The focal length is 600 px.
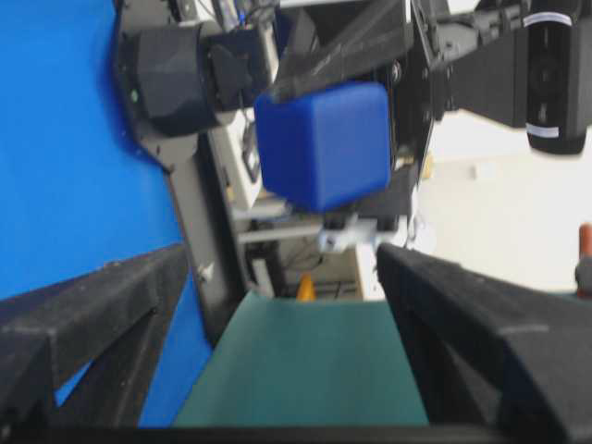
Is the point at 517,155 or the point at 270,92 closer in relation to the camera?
the point at 270,92

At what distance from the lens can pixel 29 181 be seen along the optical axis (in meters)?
0.504

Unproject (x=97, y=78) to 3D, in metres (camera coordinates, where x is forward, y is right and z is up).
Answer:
(0.616, -0.199, 0.155)

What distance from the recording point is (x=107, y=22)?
25.21 inches

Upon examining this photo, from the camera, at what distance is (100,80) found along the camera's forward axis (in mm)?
622

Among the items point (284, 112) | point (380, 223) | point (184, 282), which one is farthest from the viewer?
point (380, 223)

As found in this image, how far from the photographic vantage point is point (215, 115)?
68.5cm

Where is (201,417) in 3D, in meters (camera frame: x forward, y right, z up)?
(0.727, -0.110, -0.228)

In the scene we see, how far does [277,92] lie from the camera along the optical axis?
22.2 centimetres

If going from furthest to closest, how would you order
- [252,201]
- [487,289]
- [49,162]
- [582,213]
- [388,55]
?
[582,213]
[252,201]
[49,162]
[388,55]
[487,289]

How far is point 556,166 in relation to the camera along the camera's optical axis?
3.233 meters

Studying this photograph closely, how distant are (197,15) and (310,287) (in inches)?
106.20

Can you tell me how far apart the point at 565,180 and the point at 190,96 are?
9.913ft

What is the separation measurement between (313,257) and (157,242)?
2.935 meters

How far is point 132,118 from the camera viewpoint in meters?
0.649

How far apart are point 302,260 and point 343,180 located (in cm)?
343.4

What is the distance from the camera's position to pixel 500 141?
327.9 cm

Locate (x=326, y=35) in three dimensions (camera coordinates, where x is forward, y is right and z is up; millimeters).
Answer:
(278, 16, 90)

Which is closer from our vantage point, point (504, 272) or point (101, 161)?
point (101, 161)

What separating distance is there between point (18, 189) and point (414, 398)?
0.498 metres

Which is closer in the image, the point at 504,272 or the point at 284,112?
the point at 284,112

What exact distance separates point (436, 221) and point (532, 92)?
3.206 meters

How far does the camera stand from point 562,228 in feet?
10.785
